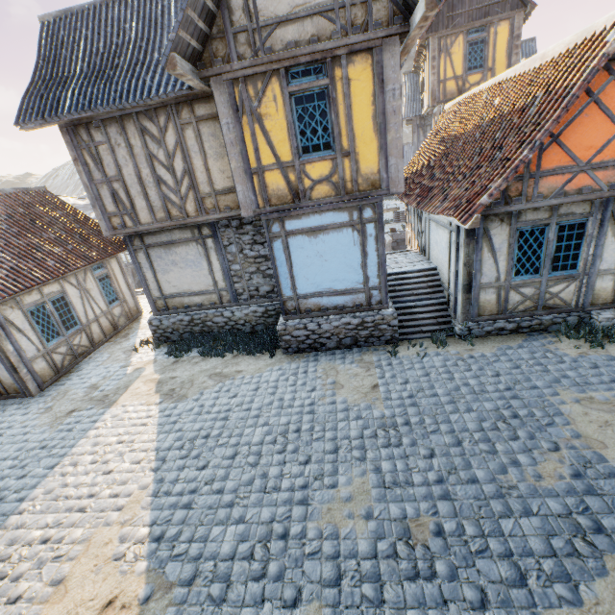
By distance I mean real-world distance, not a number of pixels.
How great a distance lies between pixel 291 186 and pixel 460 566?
7549 mm

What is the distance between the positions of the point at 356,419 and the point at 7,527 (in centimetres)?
654

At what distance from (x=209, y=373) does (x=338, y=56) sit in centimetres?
830

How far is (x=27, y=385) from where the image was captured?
9.06 metres

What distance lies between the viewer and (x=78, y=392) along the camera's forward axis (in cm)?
905

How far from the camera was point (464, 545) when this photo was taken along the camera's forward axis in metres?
4.07

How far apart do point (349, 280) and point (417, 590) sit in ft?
20.4

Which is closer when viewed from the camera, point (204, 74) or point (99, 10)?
point (204, 74)

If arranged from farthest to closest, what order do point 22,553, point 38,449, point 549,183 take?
point 38,449 → point 549,183 → point 22,553

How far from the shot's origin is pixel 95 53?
26.9ft

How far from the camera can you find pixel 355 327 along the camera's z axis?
8586mm

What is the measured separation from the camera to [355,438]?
5.93 metres

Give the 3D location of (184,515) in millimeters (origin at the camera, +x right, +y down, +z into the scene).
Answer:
(-2036, 3430, 5070)

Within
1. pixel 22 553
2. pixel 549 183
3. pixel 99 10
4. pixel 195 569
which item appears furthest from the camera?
pixel 99 10

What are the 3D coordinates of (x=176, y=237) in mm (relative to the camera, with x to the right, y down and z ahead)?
(-4172, -2216, 9781)

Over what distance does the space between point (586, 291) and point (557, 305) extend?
0.67m

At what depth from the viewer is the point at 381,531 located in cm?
438

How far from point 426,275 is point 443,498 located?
6562 mm

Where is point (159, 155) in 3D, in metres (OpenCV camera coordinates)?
(-3.97, -4.10, 8.27)

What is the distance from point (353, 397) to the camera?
700 cm

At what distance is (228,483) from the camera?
5.48 metres

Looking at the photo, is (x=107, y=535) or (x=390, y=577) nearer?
(x=390, y=577)

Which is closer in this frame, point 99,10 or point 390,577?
point 390,577
